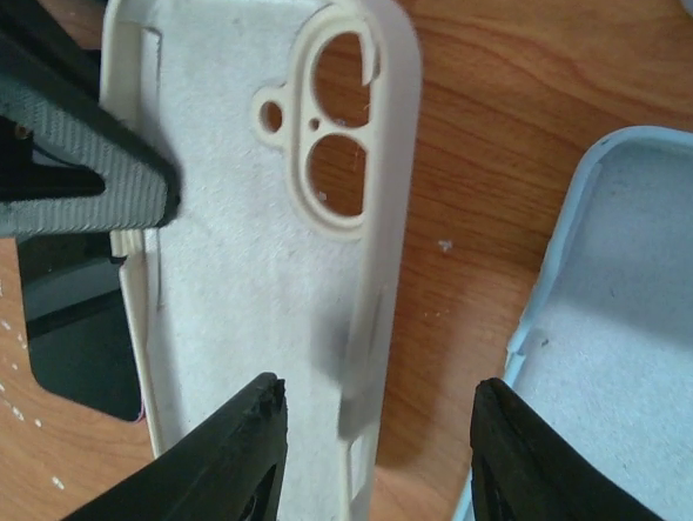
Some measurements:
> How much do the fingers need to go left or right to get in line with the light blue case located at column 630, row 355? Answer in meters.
Best guess: 0.064m to the right.
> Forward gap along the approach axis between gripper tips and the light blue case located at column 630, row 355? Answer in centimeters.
Roughly 2.1cm.
